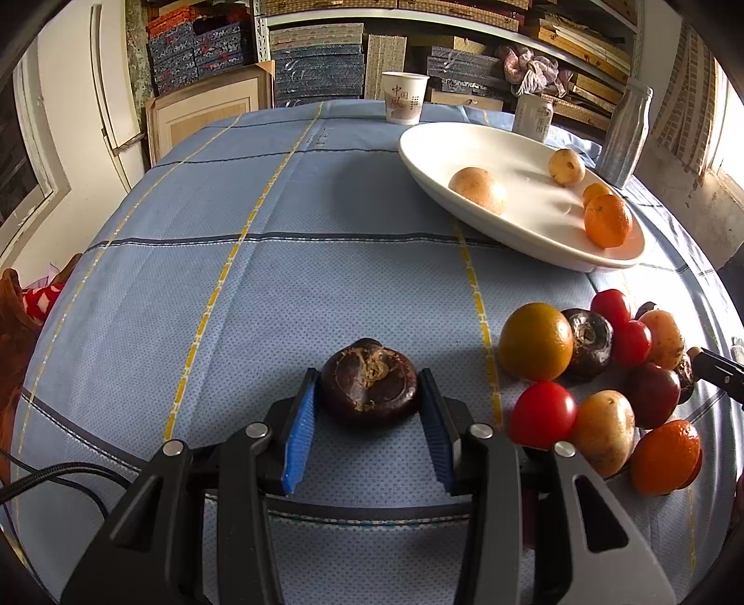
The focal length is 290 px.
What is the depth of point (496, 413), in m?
0.117
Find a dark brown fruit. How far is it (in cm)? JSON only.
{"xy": [368, 381], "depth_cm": 10.6}
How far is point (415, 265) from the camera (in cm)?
17.4
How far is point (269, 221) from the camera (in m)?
0.202
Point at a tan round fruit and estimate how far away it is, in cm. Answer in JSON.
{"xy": [567, 169], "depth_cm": 23.3}
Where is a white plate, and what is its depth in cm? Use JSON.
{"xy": [541, 223], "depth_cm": 20.0}
